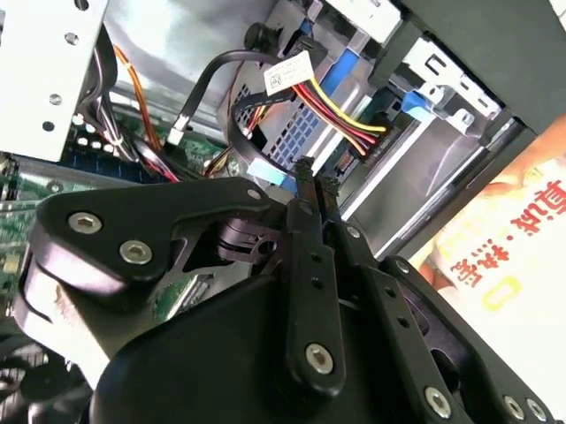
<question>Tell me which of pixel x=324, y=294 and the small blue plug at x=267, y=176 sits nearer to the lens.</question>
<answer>pixel x=324, y=294</answer>
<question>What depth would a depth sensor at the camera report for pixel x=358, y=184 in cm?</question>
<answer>20.4 cm</answer>
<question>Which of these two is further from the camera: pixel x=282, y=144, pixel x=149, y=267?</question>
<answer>pixel x=282, y=144</answer>
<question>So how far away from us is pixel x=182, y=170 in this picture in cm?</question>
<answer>24.7 cm</answer>
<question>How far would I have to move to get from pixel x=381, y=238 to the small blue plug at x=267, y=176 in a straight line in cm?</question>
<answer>13.4 cm</answer>
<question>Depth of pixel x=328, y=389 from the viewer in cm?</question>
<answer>5.9 cm</answer>
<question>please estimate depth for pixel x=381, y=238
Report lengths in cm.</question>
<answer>25.1 cm</answer>
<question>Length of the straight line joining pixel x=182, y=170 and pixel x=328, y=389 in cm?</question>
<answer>21.2 cm</answer>
